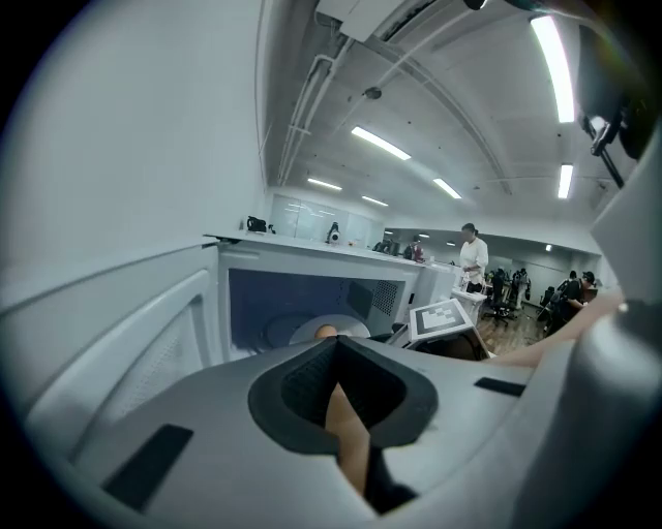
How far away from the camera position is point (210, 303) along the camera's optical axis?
0.120 m

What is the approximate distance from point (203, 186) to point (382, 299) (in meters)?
0.963

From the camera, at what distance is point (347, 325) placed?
306 millimetres

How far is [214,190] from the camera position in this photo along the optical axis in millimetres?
789

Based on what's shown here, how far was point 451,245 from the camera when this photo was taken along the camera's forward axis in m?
4.950

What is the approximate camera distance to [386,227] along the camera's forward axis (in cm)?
616.5

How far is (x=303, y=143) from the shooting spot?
3758mm

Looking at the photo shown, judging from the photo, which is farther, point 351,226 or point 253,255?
point 351,226

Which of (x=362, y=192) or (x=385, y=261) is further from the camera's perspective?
(x=362, y=192)

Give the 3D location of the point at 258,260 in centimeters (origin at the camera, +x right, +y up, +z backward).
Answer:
(-8.5, 0.1, -16.4)

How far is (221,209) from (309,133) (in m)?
1.990

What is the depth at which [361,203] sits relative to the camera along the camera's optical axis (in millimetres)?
5778

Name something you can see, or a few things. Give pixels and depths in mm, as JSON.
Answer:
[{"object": "plate", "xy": [307, 329], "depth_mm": 311}]

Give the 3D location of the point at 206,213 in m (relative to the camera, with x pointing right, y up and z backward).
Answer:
(-0.747, 0.283, -0.740)

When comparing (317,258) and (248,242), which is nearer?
(248,242)

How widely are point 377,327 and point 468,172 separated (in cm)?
504.0

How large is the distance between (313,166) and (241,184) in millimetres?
4613

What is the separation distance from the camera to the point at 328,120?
8.788 feet
